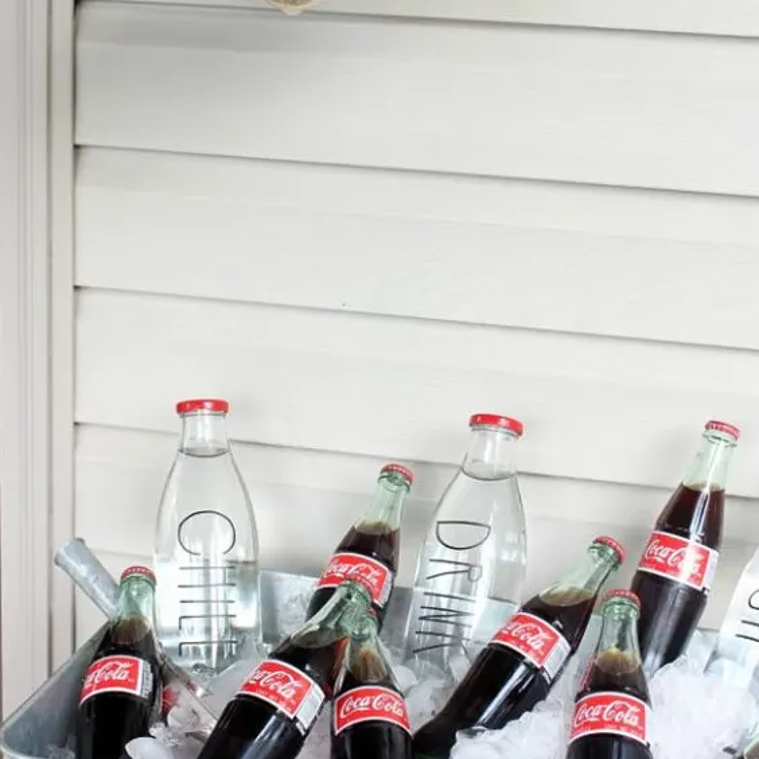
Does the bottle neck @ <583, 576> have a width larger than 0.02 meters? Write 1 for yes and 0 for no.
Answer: 1
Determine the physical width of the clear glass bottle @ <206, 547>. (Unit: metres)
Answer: Around 0.09 meters
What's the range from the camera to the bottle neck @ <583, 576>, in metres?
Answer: Around 1.57 meters
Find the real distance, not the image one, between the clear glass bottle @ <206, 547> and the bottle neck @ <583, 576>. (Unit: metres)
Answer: Around 0.32 meters
